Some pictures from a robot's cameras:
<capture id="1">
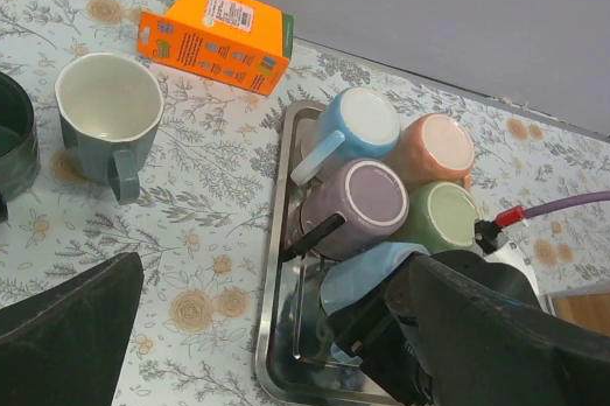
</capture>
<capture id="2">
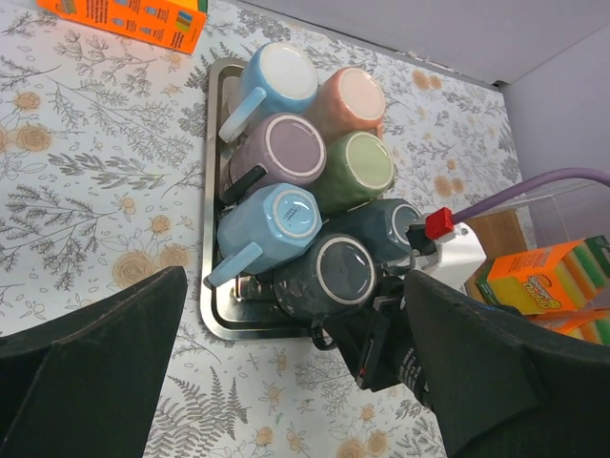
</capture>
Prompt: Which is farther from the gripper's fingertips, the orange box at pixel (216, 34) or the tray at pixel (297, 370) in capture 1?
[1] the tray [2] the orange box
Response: [2] the orange box

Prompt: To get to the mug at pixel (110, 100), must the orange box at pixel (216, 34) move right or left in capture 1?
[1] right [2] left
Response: [2] left

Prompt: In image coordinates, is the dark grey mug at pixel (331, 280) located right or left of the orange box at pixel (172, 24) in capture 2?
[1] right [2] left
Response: [1] right

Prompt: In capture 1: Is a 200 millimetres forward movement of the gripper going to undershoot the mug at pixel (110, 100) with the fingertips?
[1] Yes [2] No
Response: [1] Yes

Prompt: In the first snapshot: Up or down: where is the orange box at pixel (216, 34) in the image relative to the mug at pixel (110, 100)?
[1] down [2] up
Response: [2] up

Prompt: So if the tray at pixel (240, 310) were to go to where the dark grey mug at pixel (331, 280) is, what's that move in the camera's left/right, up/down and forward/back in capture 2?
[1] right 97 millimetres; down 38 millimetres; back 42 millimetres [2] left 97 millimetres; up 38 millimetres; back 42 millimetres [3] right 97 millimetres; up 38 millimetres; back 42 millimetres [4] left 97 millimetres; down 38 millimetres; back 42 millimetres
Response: [3] right 97 millimetres; up 38 millimetres; back 42 millimetres

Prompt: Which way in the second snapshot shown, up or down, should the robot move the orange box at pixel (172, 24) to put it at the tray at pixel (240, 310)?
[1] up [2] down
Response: [2] down

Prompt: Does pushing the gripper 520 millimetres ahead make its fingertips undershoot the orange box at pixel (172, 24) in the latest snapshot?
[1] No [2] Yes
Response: [1] No

